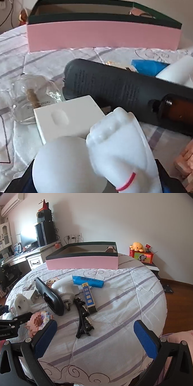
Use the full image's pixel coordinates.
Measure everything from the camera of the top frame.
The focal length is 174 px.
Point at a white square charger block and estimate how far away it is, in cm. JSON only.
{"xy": [70, 120], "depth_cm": 12.3}
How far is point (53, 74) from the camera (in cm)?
20.3
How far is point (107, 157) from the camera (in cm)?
8.3
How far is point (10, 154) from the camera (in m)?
0.120
